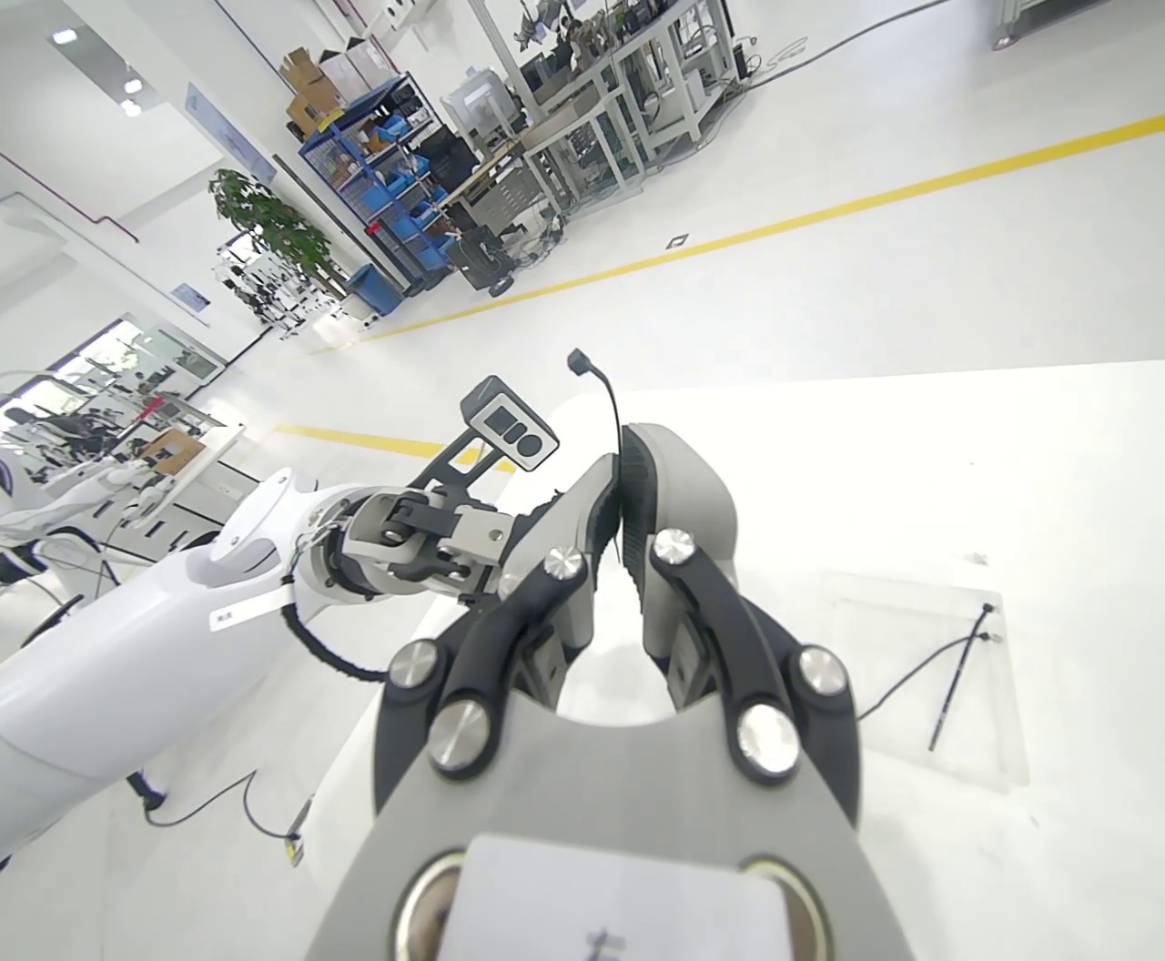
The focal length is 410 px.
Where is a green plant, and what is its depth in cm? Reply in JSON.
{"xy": [277, 228], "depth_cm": 442.4}
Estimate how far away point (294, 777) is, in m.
1.472
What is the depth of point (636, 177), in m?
3.427
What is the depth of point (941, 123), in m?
1.904
